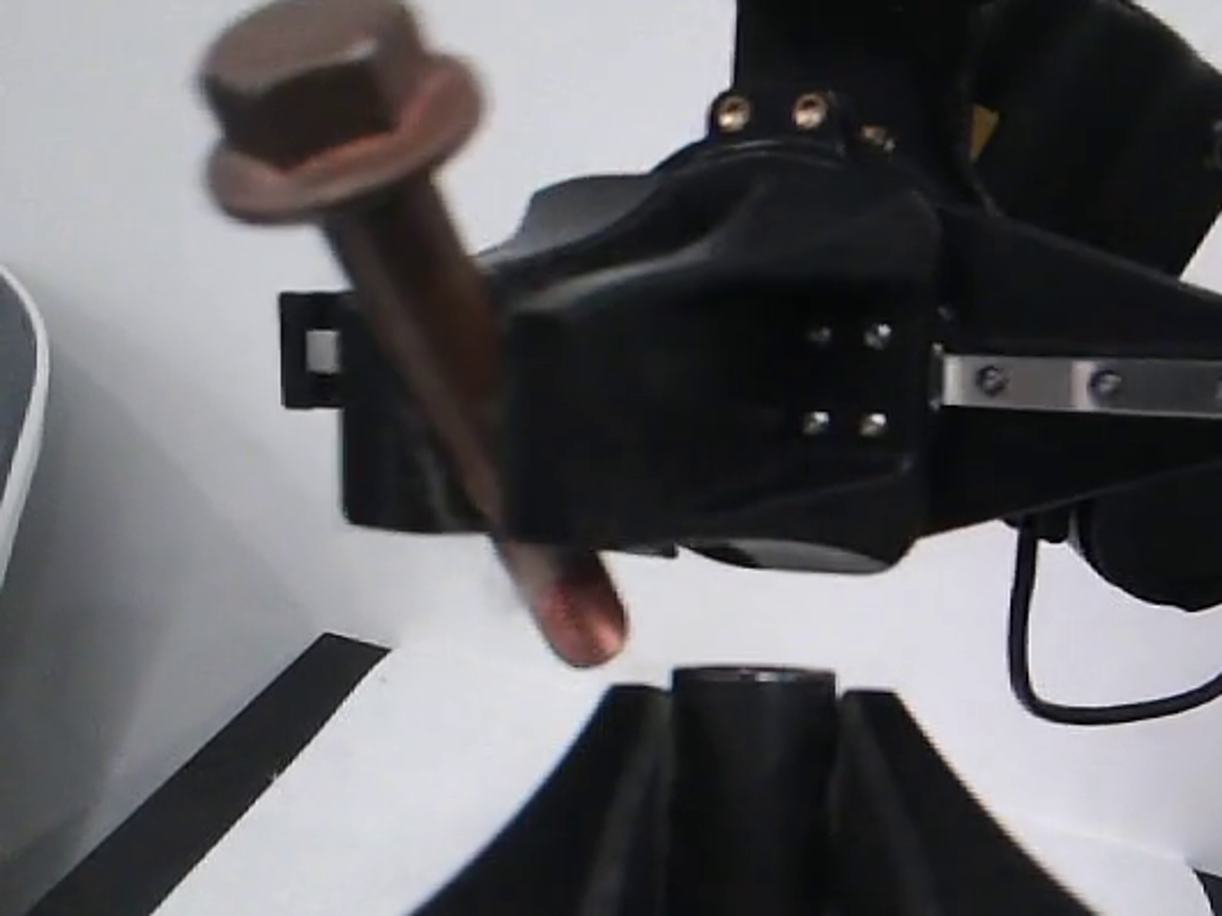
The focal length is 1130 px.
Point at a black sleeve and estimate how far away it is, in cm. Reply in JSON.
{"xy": [751, 864], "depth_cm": 10.3}
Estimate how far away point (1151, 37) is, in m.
0.193
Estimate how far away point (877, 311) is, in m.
0.136
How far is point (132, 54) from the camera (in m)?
0.669
